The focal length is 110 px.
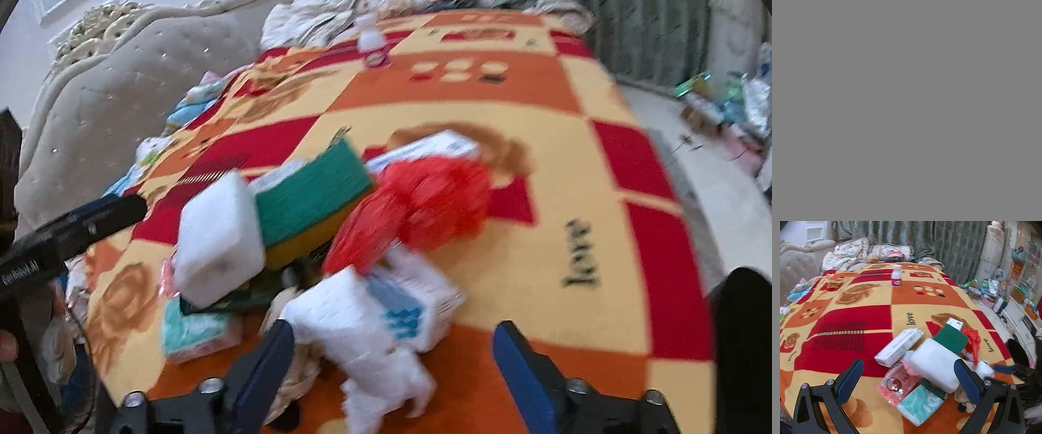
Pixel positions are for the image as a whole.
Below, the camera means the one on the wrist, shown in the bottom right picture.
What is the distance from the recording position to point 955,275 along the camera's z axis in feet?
6.676

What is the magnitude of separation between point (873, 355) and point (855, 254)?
5.668 ft

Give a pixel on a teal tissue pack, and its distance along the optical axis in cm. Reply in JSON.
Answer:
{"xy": [921, 405], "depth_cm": 14.0}

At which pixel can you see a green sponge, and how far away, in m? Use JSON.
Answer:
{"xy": [950, 337], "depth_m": 0.222}

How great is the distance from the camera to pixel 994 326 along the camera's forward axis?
1.240 m

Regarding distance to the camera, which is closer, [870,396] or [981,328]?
[870,396]

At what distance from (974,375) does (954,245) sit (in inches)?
92.70

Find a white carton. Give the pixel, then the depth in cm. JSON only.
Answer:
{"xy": [898, 347], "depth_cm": 20.7}

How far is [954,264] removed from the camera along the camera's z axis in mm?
1850

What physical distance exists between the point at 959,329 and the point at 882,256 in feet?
4.984

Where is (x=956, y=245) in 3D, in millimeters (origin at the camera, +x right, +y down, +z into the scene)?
(904, -1636, 1536)

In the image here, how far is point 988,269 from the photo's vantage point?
1607 millimetres

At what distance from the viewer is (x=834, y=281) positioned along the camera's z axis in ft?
1.968

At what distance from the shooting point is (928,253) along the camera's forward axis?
1512 mm

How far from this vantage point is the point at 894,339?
0.808 feet

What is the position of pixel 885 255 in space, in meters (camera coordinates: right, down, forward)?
(-0.354, -1.013, 1.238)

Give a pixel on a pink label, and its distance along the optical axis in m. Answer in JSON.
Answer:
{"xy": [896, 283], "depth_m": 0.471}

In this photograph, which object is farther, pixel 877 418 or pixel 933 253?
pixel 933 253

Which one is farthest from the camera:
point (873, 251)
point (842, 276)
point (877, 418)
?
point (873, 251)

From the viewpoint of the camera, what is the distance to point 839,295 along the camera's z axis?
1.298ft

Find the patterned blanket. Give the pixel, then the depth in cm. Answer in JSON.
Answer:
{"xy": [858, 314], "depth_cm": 31.9}

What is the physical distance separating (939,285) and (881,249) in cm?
130.9

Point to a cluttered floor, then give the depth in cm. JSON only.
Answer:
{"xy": [991, 293], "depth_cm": 158.6}
